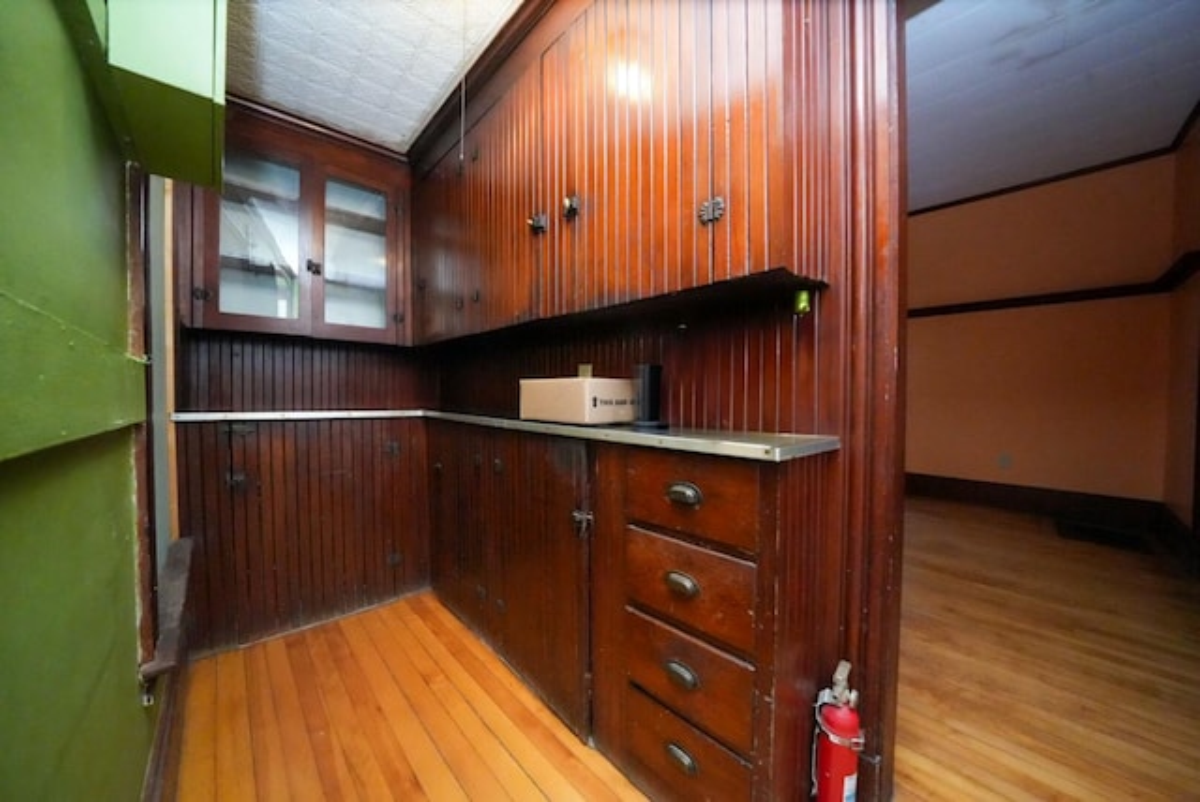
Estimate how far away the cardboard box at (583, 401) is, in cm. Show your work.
Edge pixels: (518, 400), (634, 400)
Actual size ≈ 39.7 cm
Apparent size = 634 - 518 = 116 px
Focal length ≈ 430 px
Depth = focal length * actual size / apparent size = 430 * 39.7 / 116 = 147.2 cm
